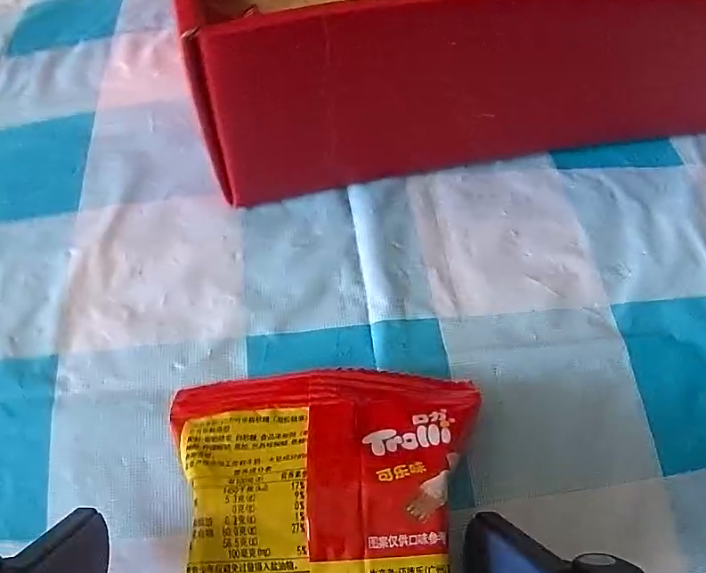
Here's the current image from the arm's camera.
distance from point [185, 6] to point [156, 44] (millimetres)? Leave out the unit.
116

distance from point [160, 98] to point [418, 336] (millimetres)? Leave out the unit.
140

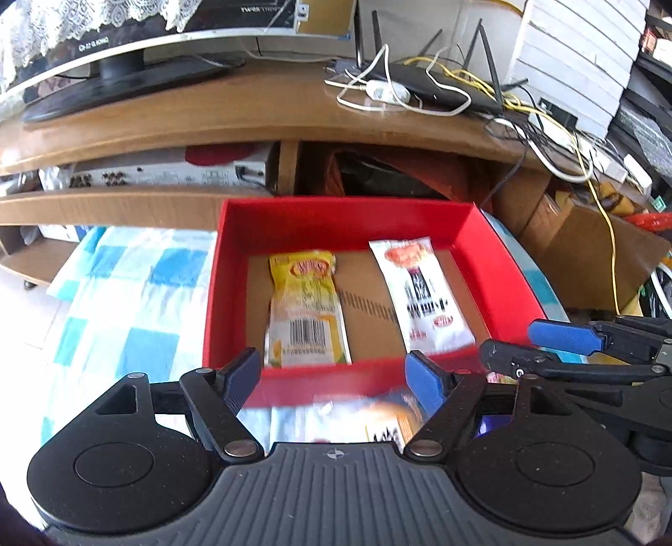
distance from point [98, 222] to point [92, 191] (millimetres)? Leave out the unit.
47

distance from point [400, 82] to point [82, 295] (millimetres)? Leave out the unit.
502

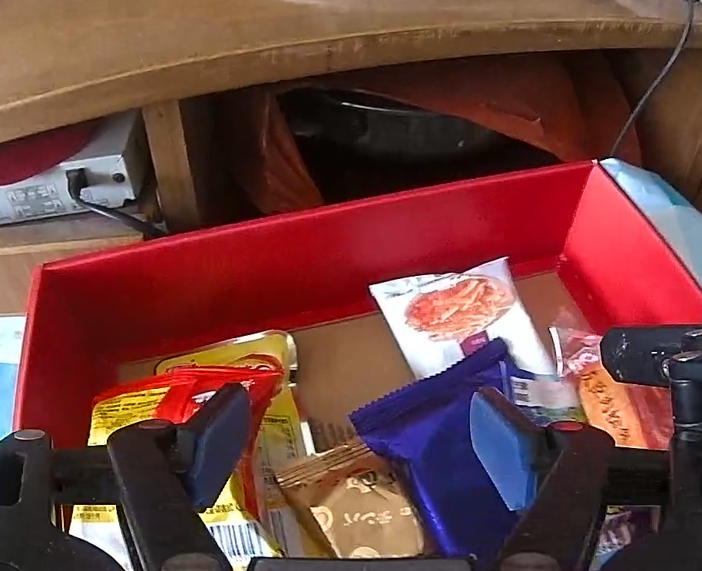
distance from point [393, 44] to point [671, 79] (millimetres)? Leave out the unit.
323

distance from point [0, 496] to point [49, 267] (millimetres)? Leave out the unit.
178

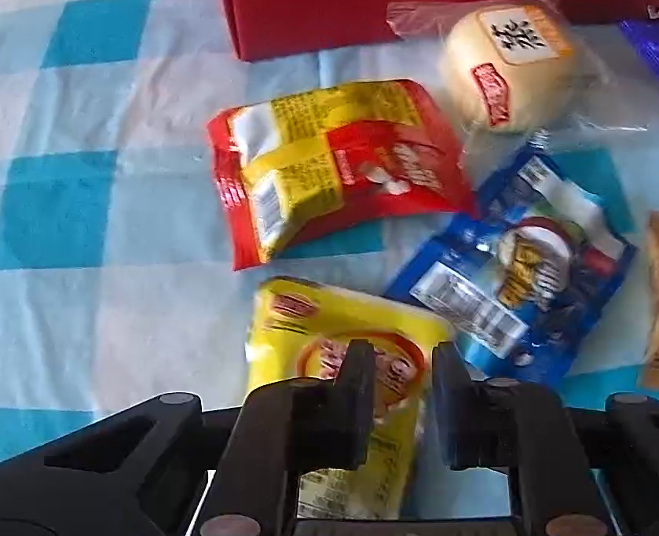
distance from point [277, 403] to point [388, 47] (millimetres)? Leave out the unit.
215

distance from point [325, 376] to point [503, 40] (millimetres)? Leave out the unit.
145

